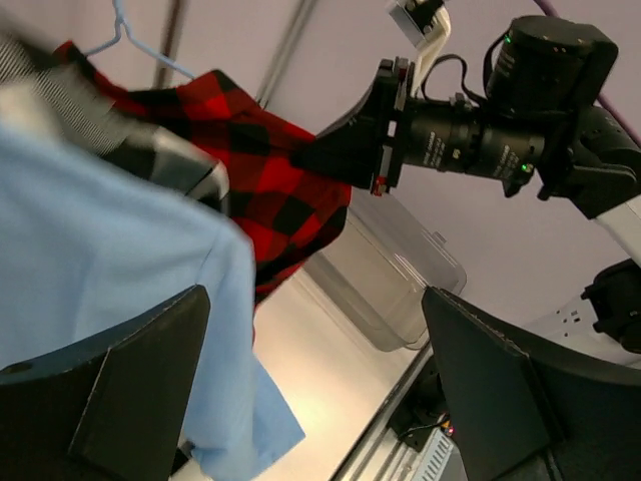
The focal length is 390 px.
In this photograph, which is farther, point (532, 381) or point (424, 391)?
point (424, 391)

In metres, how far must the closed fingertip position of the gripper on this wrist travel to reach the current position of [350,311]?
0.578

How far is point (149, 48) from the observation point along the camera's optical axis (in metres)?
0.686

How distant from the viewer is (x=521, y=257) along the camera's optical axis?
0.808m

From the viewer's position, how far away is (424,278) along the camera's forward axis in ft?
2.973

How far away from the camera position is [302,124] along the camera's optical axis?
39.76 inches

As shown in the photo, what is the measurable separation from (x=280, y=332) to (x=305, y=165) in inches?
14.48

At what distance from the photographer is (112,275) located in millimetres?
202

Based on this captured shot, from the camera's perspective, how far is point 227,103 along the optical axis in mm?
331

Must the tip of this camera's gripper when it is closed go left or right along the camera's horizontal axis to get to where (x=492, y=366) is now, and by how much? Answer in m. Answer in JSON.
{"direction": "right", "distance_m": 0.042}

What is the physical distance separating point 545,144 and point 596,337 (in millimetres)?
295

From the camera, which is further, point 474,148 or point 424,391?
point 424,391

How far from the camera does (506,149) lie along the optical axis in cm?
30.1

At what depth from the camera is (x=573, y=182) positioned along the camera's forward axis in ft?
0.972

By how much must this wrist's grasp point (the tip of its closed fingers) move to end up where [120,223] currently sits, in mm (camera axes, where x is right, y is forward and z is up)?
(-98, 43, 29)

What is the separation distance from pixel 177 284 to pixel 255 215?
161mm

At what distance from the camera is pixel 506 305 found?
2.855 feet

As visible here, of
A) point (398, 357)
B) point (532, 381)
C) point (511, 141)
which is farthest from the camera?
point (398, 357)

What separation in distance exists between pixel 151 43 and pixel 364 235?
1.863ft

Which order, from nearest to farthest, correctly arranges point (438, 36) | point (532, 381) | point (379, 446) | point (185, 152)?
point (532, 381) → point (185, 152) → point (438, 36) → point (379, 446)

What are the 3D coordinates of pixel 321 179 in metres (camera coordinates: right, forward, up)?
(-0.001, 0.373, 0.061)

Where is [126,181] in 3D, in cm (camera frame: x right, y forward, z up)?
(-9.5, 18.9, 3.0)

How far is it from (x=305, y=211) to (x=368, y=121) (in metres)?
0.110

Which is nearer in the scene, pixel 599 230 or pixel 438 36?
pixel 438 36

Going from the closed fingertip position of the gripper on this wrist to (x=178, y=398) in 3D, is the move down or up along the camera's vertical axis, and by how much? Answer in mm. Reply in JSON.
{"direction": "down", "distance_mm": 27}

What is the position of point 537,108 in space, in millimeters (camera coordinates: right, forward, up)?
(154, 277, 97)
